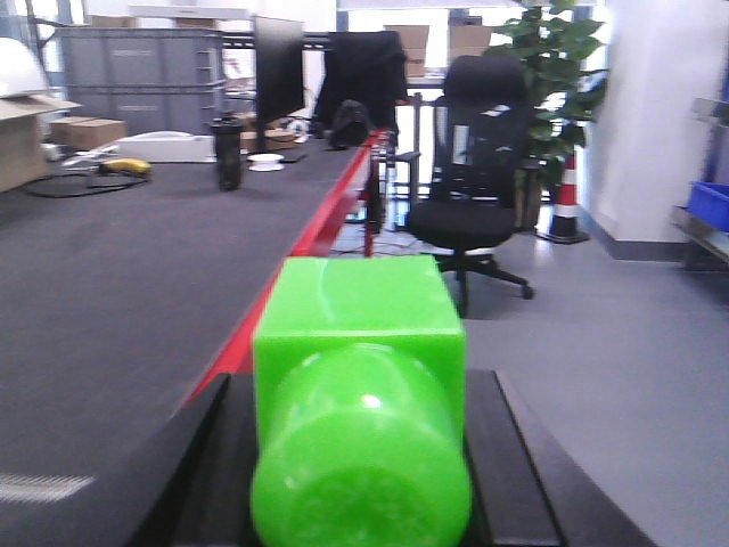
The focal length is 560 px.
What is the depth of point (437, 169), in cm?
264.4
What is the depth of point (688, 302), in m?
2.459
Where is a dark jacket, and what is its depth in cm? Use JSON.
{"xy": [365, 74], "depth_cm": 239.9}
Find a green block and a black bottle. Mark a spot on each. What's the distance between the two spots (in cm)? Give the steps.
Green block: pixel (359, 308), depth ≈ 10.0 cm
Black bottle: pixel (229, 152), depth ≈ 146.2 cm
Difference in the image plane ≈ 42.0 cm
Depth difference = 146.2 − 10.0 = 136.2 cm
Distance = √(difference in the image plane² + depth difference²) = √(42.0² + 136.2²) = 142.5 cm
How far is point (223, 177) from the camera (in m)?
1.480
